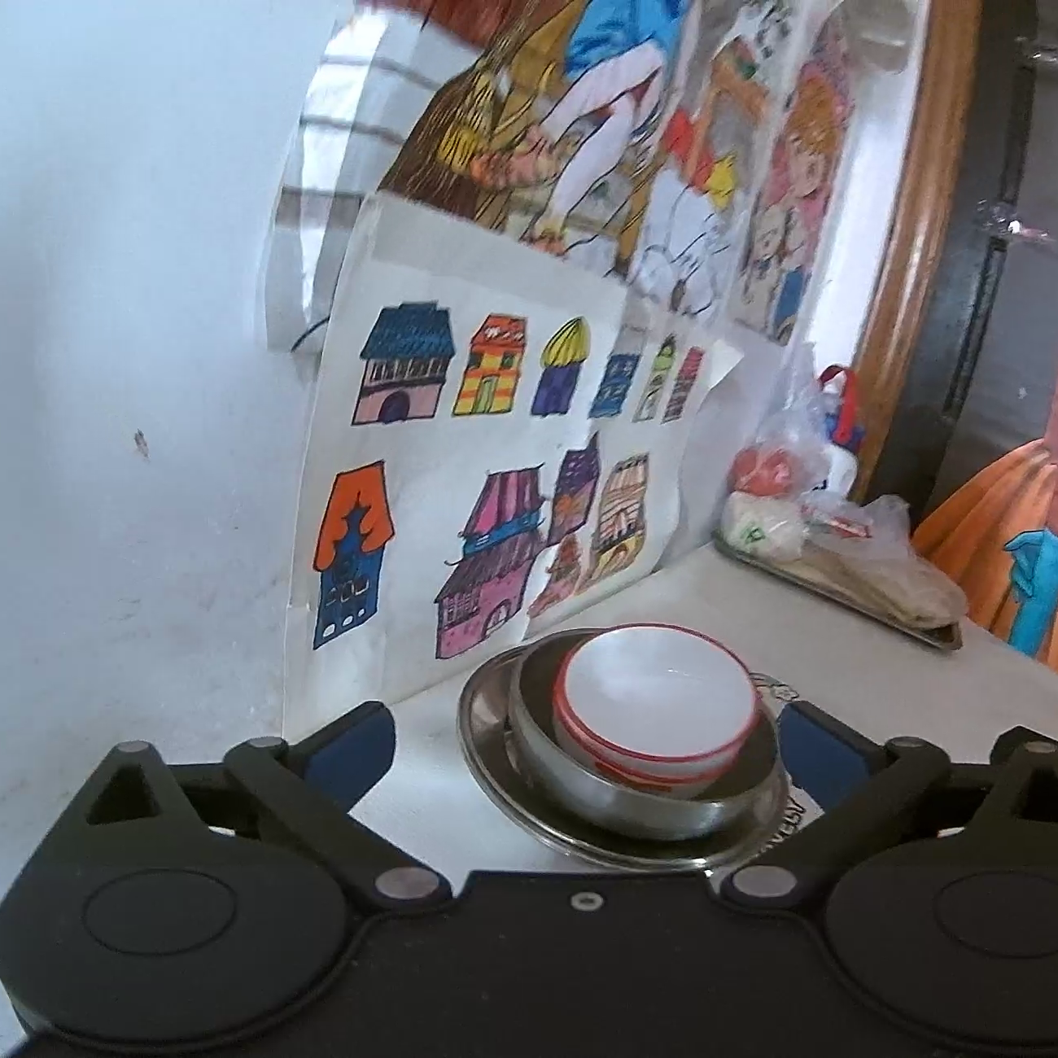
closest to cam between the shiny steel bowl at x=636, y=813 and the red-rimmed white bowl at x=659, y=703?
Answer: The closer one is the shiny steel bowl.
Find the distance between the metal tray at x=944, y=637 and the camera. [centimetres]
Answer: Roughly 57.1 centimetres.
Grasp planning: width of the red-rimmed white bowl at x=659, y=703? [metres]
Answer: About 0.087 metres, judging by the image.
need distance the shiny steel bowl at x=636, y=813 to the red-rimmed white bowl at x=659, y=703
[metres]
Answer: Close to 0.055 metres.
